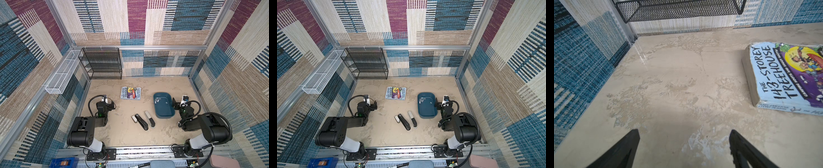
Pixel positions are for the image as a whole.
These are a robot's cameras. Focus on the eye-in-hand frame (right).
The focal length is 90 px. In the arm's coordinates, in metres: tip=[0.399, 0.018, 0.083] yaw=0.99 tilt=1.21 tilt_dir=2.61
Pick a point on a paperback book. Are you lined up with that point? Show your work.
Paperback book: pixel (786, 75)
Where the gripper would land if lowered straight down: (687, 148)
Error right in the image ≈ 0.184 m
Error up in the image ≈ 0.091 m
Image right, in the arm's axes = (cos(yaw), sin(yaw)) = (cos(0.99), sin(0.99)) = (0.549, 0.836)
Image up, in the arm's axes = (-sin(yaw), cos(yaw)) = (-0.836, 0.549)
Move = error right · image right + error up · image up = 0.184 · (0.549, 0.836) + 0.091 · (-0.836, 0.549) = (0.025, 0.204) m
New position = tip + move = (0.399, 0.018) + (0.025, 0.204) = (0.424, 0.222) m
Length of the move = √(0.025² + 0.204²) = 0.206 m
Lined up (within 0.02 m)? 0.206 ≥ 0.02, so no
